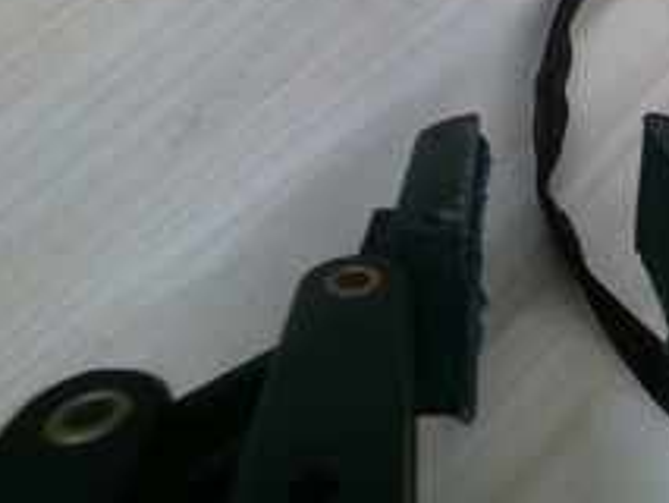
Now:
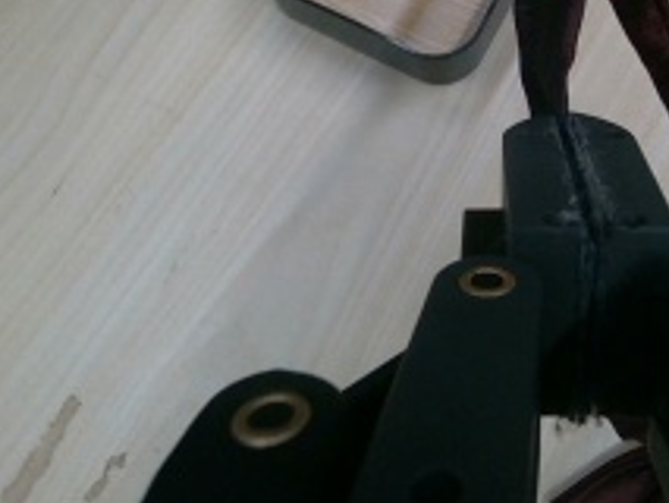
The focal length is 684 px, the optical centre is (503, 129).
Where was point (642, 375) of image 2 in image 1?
on the gripper
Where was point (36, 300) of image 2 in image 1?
out of view
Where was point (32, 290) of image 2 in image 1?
out of view
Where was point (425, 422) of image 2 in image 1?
on the gripper
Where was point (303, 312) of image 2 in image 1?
hidden
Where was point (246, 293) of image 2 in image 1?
[307, 207]
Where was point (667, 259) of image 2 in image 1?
on the gripper
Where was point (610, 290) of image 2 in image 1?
on the gripper
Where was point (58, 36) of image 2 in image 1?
out of view
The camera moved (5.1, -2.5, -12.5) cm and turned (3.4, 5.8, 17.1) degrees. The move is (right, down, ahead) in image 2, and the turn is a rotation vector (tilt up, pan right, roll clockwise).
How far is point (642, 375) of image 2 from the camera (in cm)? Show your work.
Match in image 1: it moves with the camera, so can't triangulate
Estimated depth ≈ 8.3 cm
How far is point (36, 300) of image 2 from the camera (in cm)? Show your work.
Match in image 1: out of view, so can't triangulate
Estimated depth ≈ 25.3 cm
